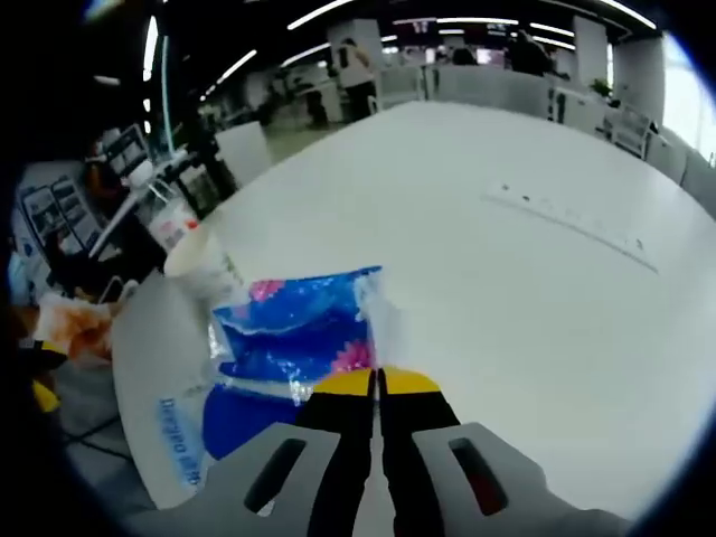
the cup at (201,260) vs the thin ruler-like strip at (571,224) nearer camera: The cup
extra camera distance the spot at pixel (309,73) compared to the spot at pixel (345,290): 308.4 centimetres
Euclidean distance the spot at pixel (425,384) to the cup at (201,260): 19.1 centimetres
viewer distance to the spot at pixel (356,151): 45.2 centimetres
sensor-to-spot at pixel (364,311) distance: 13.7 centimetres
